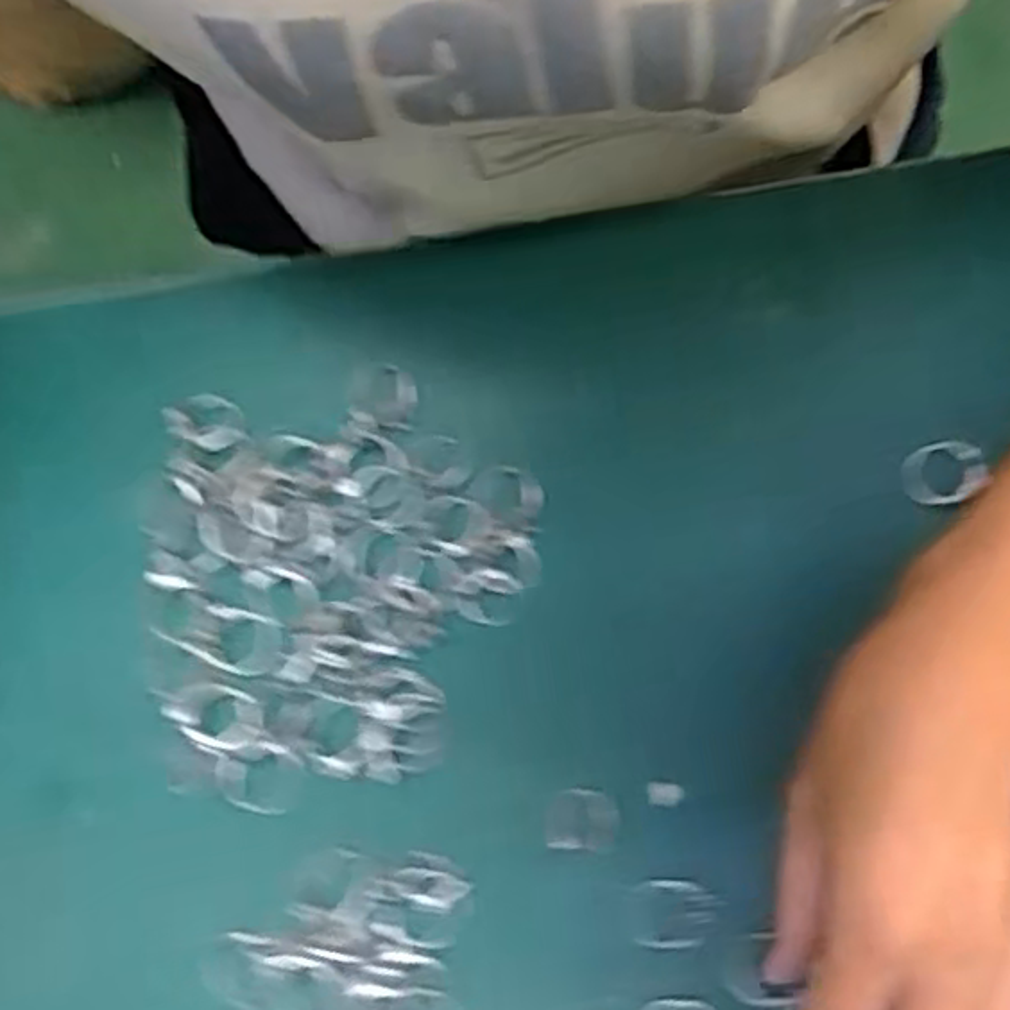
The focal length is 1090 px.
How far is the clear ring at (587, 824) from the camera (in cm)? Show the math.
Opposite edges: (544, 819), (620, 819)
Real size ~ 2.4 cm
Size in the image = 620 - 544 = 76 px
Depth = focal length * real size / size in the image = 1090 * 2.4 / 76 = 34.4 cm
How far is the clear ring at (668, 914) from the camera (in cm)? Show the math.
Opposite edges: (628, 905), (719, 905)
Real size ~ 2.8 cm
Size in the image = 719 - 628 = 91 px
Depth = focal length * real size / size in the image = 1090 * 2.8 / 91 = 33.5 cm
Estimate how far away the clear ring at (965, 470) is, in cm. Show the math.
Opposite edges: (900, 473), (989, 473)
Real size ~ 2.9 cm
Size in the image = 989 - 900 = 89 px
Depth = focal length * real size / size in the image = 1090 * 2.9 / 89 = 35.5 cm
